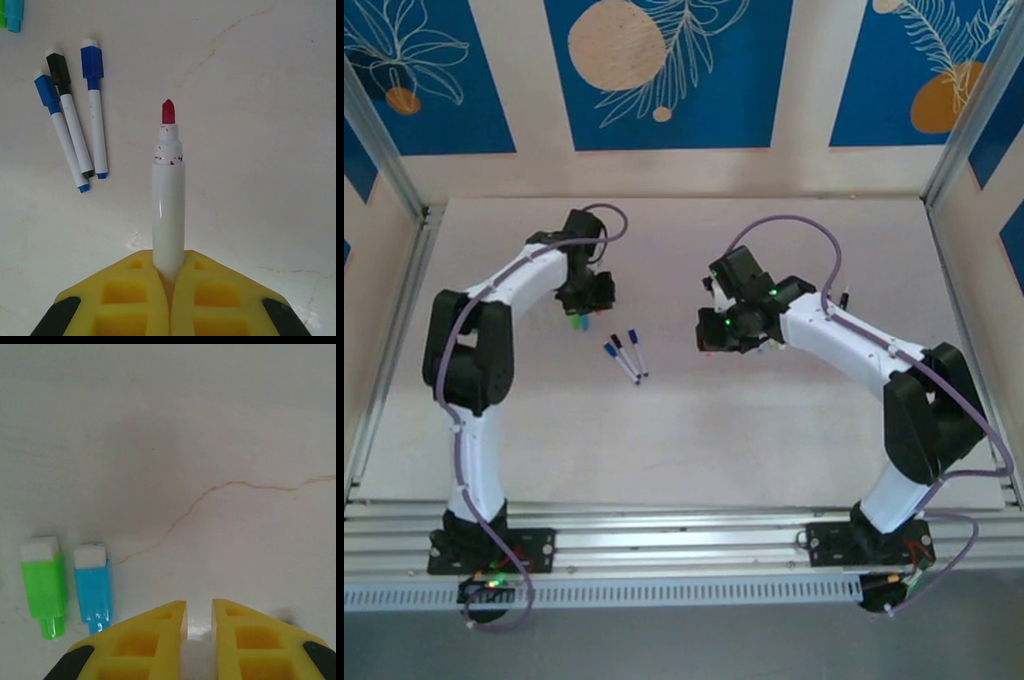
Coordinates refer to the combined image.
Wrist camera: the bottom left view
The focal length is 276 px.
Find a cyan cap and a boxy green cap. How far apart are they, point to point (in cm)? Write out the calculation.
Cyan cap: pixel (94, 585), depth ≈ 10.8 cm
Boxy green cap: pixel (43, 585), depth ≈ 10.4 cm
Offset across the image ≈ 1.8 cm
Depth offset = 10.8 − 10.4 = 0.4 cm
Straight-line distance = √(offset across the image² + depth offset²) = √(1.8² + 0.4²) = 1.8 cm
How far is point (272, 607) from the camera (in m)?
0.137
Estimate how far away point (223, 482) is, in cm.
11.8
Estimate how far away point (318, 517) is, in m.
0.130
